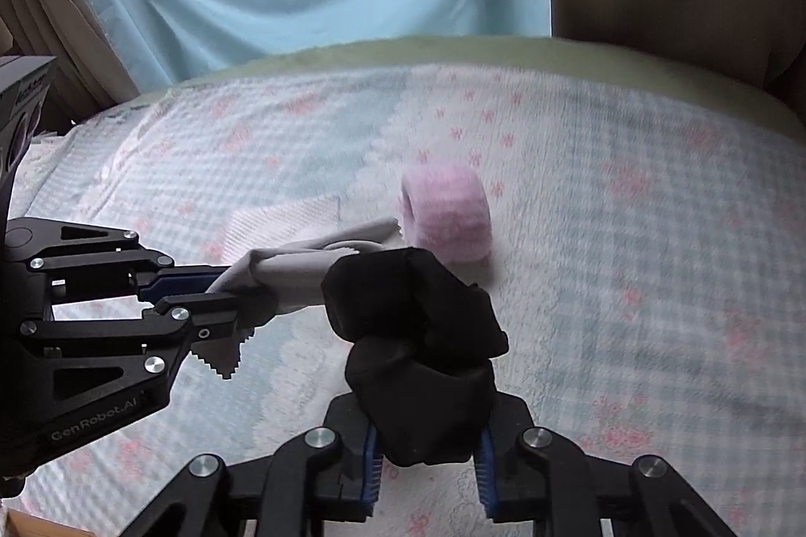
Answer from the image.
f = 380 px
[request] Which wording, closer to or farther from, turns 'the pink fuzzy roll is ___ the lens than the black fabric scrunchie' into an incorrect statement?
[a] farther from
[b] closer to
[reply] [b] closer to
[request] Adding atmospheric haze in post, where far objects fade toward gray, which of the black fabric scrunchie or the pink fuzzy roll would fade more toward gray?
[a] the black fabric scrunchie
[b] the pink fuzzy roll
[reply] [b] the pink fuzzy roll
